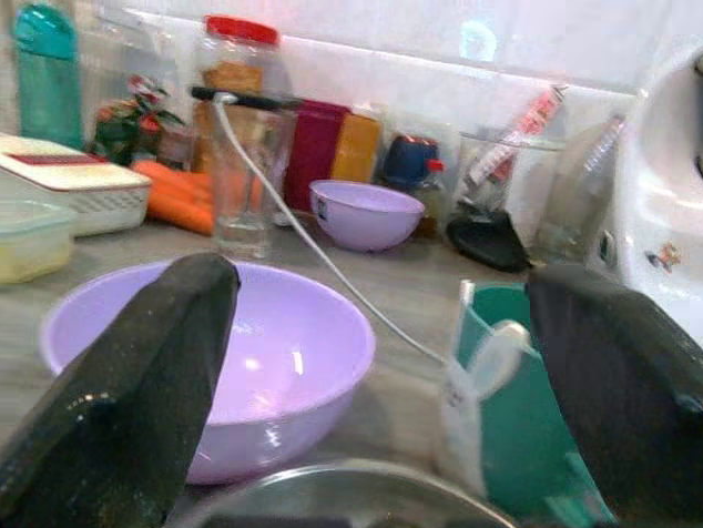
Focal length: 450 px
[INFO] deeper object, the bowl at [247, 366] vs the spot at pixel [576, 67]: the spot at pixel [576, 67]
[INFO] sensor-to-spot at pixel [593, 61] distance: 62 centimeters
[INFO] deeper of the spot at pixel [510, 352] and the spot at pixel [254, 328]: the spot at pixel [254, 328]
[INFO] the spot at pixel [167, 343] vs the spot at pixel [597, 28] nearer: the spot at pixel [167, 343]
[INFO] camera range to the spot at pixel [468, 336]: 20 centimeters
